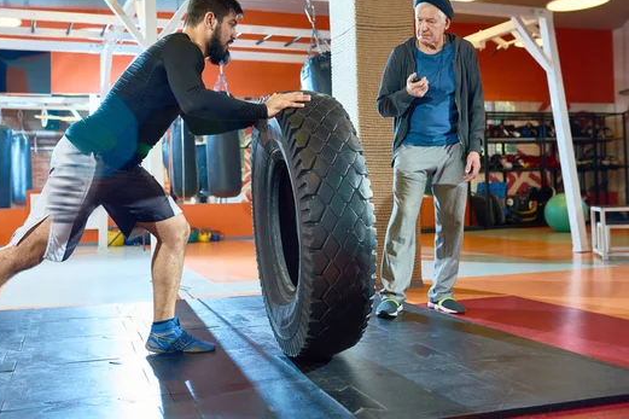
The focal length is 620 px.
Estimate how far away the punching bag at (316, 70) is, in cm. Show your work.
Opposite edges: (326, 50), (326, 94)
Real span ≈ 38.6 cm
Span in the image = 94 − 50 = 44 px
Depth = focal length × real span / span in the image = 620 × 38.6 / 44 = 543.9 cm
